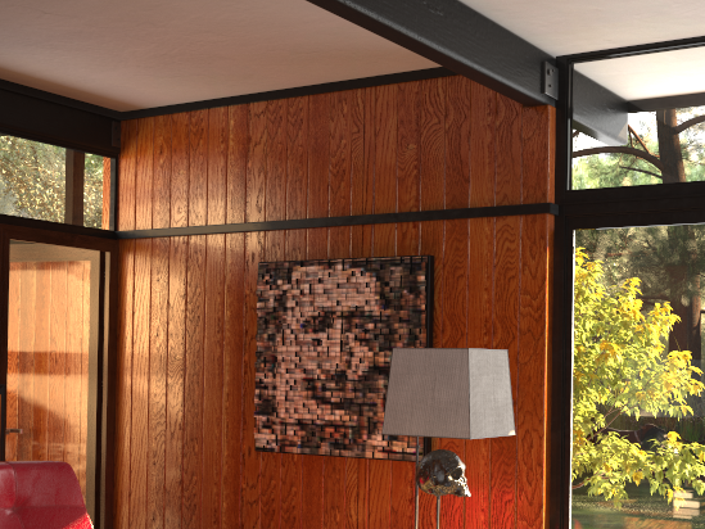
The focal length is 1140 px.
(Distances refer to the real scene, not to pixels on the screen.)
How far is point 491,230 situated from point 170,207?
1.78 meters

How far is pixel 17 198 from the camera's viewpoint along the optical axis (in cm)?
538

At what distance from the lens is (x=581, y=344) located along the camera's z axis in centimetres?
451

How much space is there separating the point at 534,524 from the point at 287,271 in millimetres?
1596

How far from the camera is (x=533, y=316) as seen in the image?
14.9 feet

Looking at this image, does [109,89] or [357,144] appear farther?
[109,89]

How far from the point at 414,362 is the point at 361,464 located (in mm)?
1523

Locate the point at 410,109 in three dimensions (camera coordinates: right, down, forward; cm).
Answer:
(25, -66, 496)

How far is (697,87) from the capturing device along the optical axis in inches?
171

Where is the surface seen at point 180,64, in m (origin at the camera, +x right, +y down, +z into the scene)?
(-0.73, -0.85, 4.96)

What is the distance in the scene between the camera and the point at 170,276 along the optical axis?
5.65m

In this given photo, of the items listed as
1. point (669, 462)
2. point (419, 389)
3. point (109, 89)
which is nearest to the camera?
point (419, 389)

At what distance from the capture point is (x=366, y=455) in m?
4.85

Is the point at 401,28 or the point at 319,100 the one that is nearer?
the point at 401,28

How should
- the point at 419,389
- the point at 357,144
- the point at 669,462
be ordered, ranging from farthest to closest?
the point at 357,144
the point at 669,462
the point at 419,389

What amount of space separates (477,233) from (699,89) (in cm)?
104

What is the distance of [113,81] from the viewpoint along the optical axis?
17.3ft

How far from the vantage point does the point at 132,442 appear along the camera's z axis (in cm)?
571

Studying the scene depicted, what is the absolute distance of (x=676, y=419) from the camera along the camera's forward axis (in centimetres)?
427

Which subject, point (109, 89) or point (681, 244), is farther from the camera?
point (109, 89)

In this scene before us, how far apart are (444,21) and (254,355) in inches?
80.1

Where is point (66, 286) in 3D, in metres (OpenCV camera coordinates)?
(-1.47, 0.12, 5.92)

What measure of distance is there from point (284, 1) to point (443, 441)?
1.88 m
